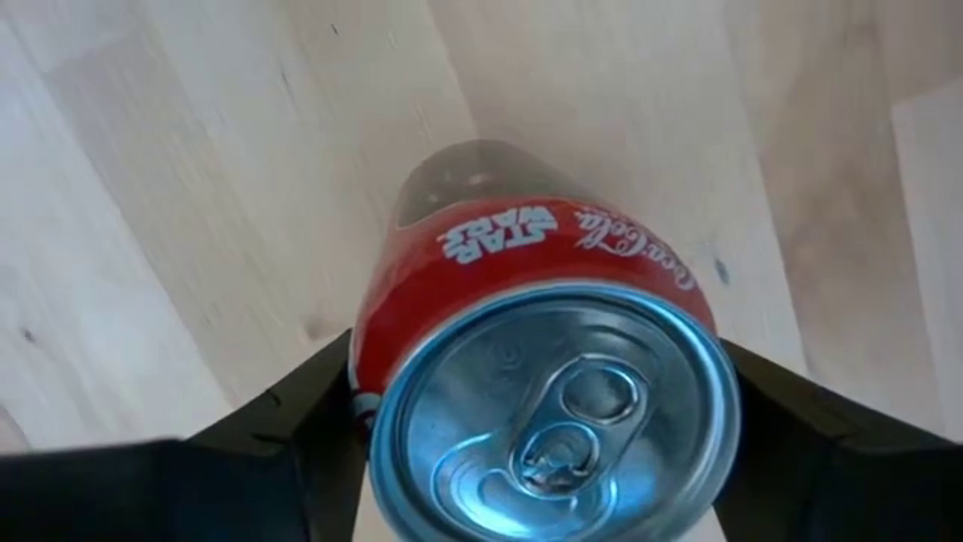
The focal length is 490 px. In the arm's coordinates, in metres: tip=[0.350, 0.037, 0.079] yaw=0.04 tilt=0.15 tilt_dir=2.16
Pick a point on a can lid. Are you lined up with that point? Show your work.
Can lid: pixel (557, 426)
Spot straight below the gripper: (526, 351)
Offset right in the image: about 0.004 m
Offset up in the image: about 0.000 m
Image right, in the arm's axes = (cos(yaw), sin(yaw)) = (cos(0.04), sin(0.04)) = (0.999, 0.040)
Image up, in the arm's axes = (-sin(yaw), cos(yaw)) = (-0.040, 0.999)
Move = offset right * image right + offset up * image up = 0.004 * (0.999, 0.040) + 0.000 * (-0.040, 0.999) = (0.004, 0.000) m
Goal = tip + move = (0.350, 0.037) + (0.004, 0.000) = (0.354, 0.037) m
Length of the move = sqrt(0.004^2 + 0.000^2) = 0.004 m
Lined up (within 0.02 m)? 0.004 < 0.02, so yes
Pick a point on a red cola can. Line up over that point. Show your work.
Red cola can: pixel (543, 375)
Spot straight below the gripper: (526, 351)
Offset right in the image: about 0.001 m
Offset up in the image: about 0.009 m (measured parallel to the ground, though from here the point appears below the landing spot)
Image right, in the arm's axes = (cos(yaw), sin(yaw)) = (cos(0.04), sin(0.04)) = (0.999, 0.040)
Image up, in the arm's axes = (-sin(yaw), cos(yaw)) = (-0.040, 0.999)
Move = offset right * image right + offset up * image up = 0.001 * (0.999, 0.040) + 0.009 * (-0.040, 0.999) = (0.001, 0.009) m
Goal = tip + move = (0.350, 0.037) + (0.001, 0.009) = (0.351, 0.046) m
Length of the move = sqrt(0.001^2 + 0.009^2) = 0.009 m
Lined up already (within 0.02 m)? 0.009 < 0.02, so yes
